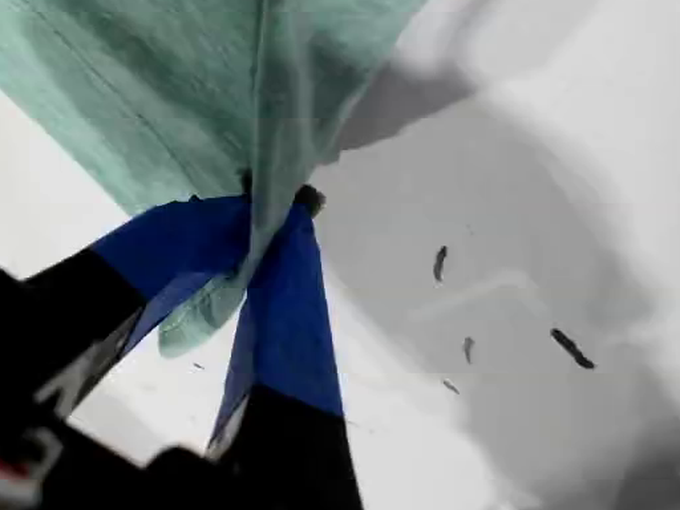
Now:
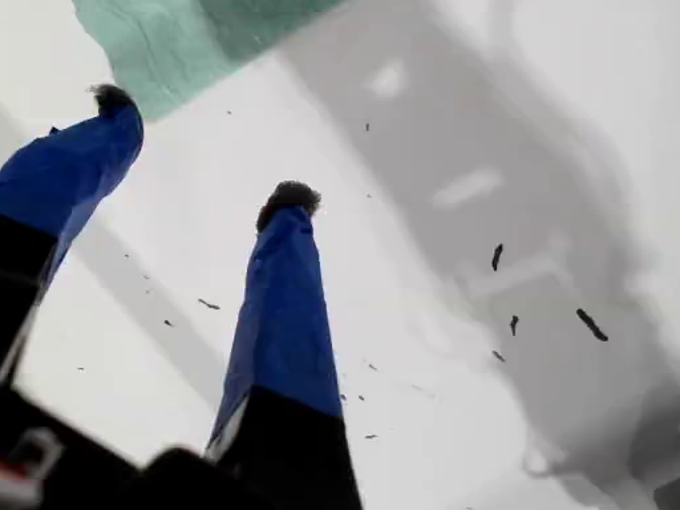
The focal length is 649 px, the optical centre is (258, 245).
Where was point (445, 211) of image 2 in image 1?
[371, 209]
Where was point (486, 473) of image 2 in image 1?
out of view
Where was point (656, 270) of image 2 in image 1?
[656, 282]
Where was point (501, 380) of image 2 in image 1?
[456, 416]
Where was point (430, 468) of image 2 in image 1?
out of view
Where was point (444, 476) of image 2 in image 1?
out of view
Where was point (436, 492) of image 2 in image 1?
out of view
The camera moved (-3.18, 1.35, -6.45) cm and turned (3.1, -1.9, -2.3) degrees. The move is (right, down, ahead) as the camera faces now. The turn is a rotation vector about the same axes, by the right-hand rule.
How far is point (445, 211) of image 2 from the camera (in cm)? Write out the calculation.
Match in image 1: (371, 209)
Lens distortion: small
Without the rotation = (371, 209) rotated by (-3.1, 1.9, 2.3) degrees = (394, 249)
Disparity in x = 394 - 445 = -51 px
Pixels from centre = 394 - 258 = 136 px
Depth = (focal length * move right - pixels from centre * move ahead) / disparity = (649 * (-3.18) - 136 * (-6.45)) / (-51) = (-2063.82 - (-877.2)) / (-51) = -1186.62 / (-51) = 23.3 cm
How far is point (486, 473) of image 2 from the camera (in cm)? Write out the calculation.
Match in image 1: out of view, so can't triangulate
Depth by eye: about 30.2 cm
